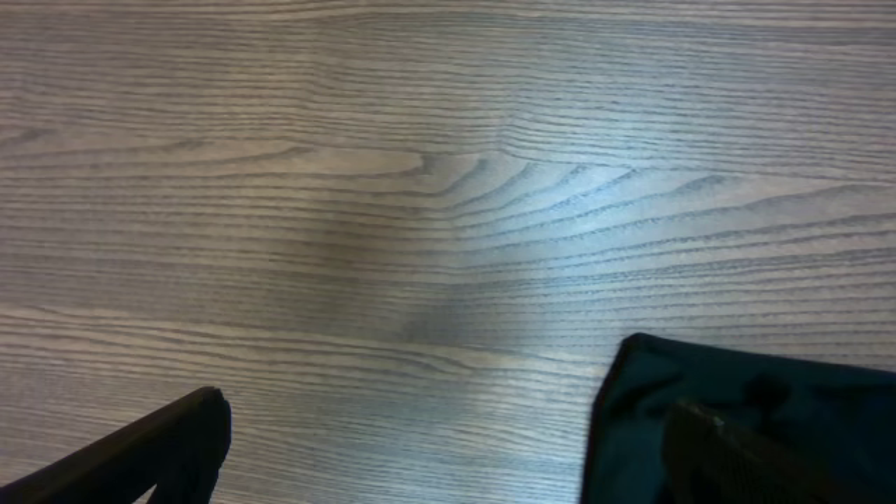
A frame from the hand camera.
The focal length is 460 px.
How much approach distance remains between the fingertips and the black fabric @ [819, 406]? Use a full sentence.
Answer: Depth-wise, along the approach, the black fabric @ [819, 406] lies in front of the fingers by 14.0 cm.
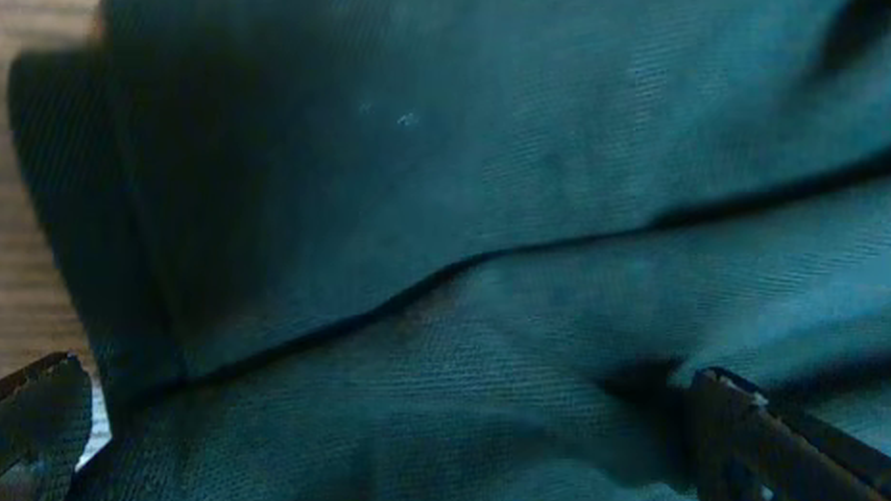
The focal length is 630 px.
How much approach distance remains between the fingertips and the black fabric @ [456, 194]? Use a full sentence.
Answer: Depth-wise, along the approach, the black fabric @ [456, 194] lies in front of the fingers by 2.6 cm.
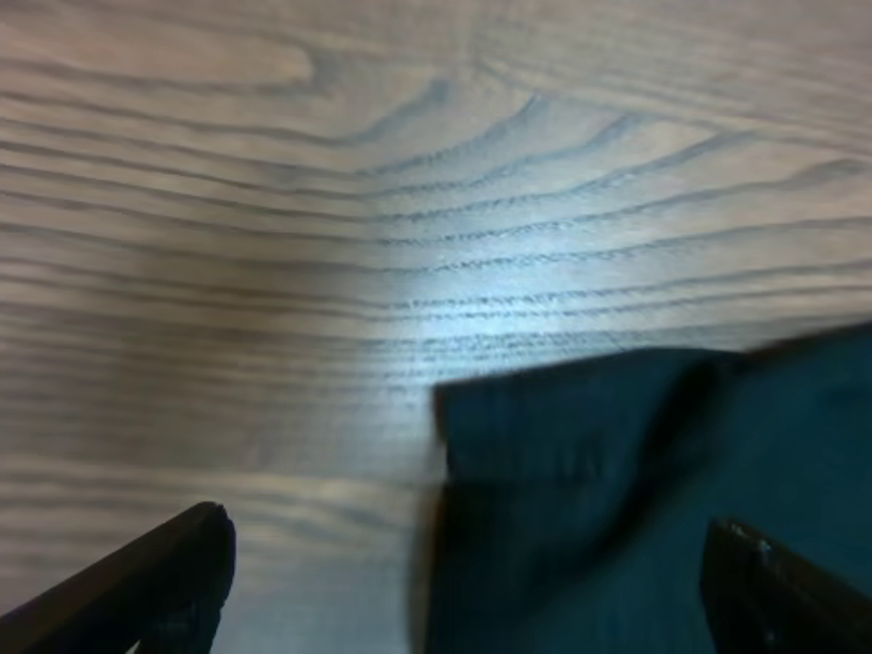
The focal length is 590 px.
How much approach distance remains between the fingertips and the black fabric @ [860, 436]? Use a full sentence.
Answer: Depth-wise, along the approach, the black fabric @ [860, 436] lies in front of the fingers by 9.2 cm.
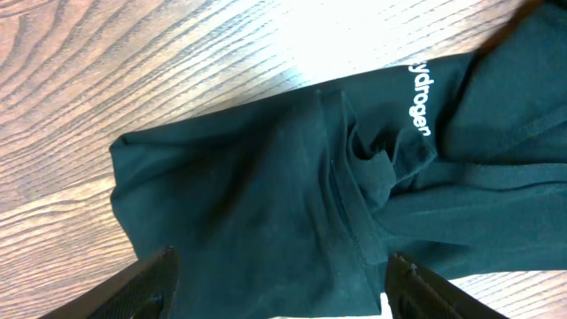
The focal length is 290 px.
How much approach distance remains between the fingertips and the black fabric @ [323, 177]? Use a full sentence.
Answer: Depth-wise, along the approach, the black fabric @ [323, 177] lies in front of the fingers by 10.2 cm.
